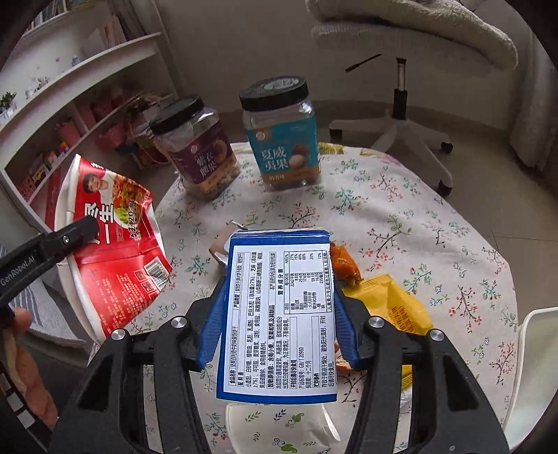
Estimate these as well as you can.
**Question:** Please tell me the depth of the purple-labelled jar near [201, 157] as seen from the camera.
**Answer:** The range from the camera to the purple-labelled jar near [201, 157] is 30cm.

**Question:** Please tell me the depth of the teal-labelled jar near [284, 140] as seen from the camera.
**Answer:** The range from the camera to the teal-labelled jar near [284, 140] is 27cm.

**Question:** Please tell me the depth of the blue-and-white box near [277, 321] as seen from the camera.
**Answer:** The range from the camera to the blue-and-white box near [277, 321] is 10cm.

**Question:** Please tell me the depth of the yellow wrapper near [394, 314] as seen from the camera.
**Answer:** The range from the camera to the yellow wrapper near [394, 314] is 18cm.

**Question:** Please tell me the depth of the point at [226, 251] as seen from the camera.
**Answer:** The range from the camera to the point at [226, 251] is 25cm.

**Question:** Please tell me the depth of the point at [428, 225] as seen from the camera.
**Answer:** The range from the camera to the point at [428, 225] is 25cm.

